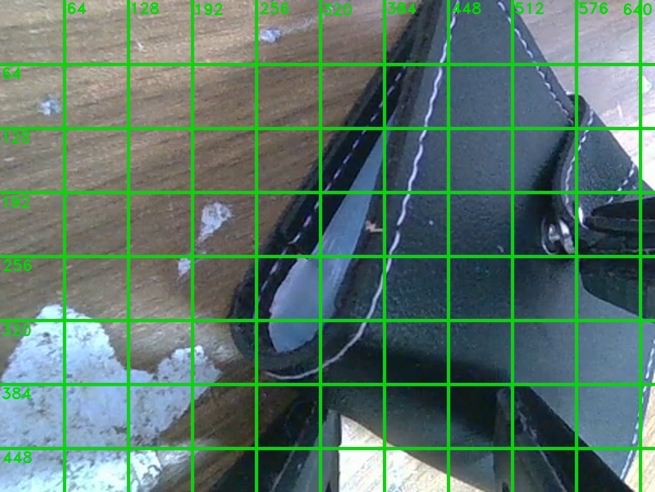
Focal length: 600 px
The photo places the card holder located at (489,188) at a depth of 9.1 centimeters.
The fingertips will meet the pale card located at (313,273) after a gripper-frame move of 1.5 centimeters to the left, 2.7 centimeters up and 0.2 centimeters forward.
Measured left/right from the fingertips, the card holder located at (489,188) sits 1.1 centimeters to the right.
